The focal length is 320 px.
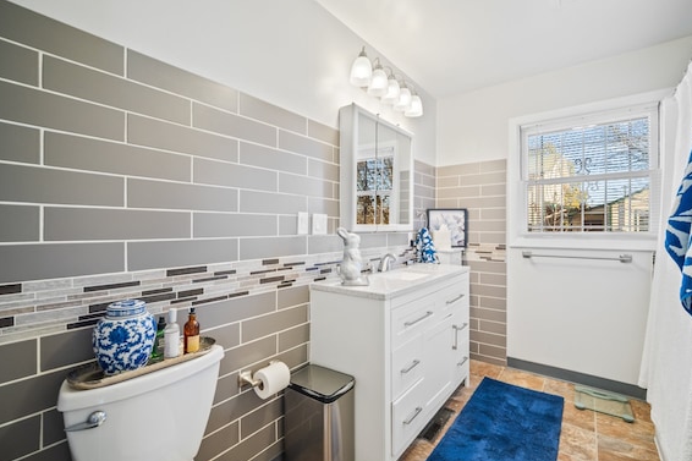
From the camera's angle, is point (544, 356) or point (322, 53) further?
point (544, 356)

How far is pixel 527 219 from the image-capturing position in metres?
2.64

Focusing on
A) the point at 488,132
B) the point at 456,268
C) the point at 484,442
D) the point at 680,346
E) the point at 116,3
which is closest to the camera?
the point at 116,3

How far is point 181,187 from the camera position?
1182 mm

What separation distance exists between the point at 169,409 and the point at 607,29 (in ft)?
9.84

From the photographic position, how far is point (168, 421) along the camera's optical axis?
95 centimetres

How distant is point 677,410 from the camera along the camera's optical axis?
136 cm

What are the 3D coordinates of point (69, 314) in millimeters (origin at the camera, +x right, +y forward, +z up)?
(-809, 930, -247)

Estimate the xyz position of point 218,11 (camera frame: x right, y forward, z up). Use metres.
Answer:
(-0.52, 1.30, 0.90)

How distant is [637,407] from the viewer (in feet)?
6.78

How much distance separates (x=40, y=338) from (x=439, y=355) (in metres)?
1.79

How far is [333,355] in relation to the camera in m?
1.58

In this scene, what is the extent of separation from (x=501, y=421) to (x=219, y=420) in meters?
1.65

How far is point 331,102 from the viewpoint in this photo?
1839mm

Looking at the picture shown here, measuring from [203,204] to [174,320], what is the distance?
45 cm

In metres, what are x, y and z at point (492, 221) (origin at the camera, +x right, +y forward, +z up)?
(1.26, 2.72, 0.07)

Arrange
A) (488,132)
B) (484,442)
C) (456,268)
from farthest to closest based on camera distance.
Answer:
1. (488,132)
2. (456,268)
3. (484,442)

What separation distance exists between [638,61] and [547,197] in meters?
1.05

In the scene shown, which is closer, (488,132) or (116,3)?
(116,3)

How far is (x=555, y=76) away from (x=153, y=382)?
3.17m

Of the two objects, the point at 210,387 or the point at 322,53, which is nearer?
the point at 210,387

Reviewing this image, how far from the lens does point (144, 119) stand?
1.08m

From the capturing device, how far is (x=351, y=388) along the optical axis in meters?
1.45
